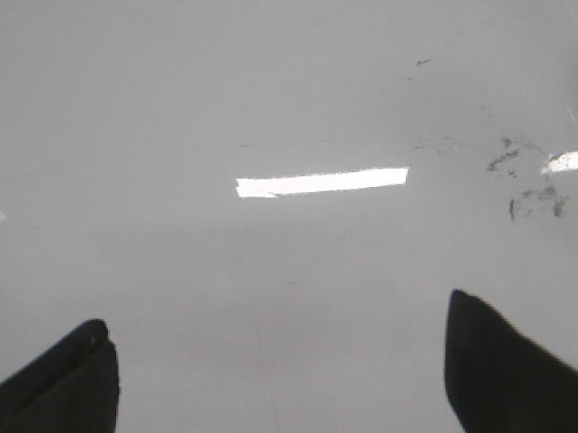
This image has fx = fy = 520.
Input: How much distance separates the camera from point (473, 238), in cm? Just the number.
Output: 36.7
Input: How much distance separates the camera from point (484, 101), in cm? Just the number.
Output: 36.5
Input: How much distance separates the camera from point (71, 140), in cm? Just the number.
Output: 36.7
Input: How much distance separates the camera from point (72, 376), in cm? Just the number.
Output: 9.2
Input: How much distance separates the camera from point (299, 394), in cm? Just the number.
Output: 36.7
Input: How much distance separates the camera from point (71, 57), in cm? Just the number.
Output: 36.5
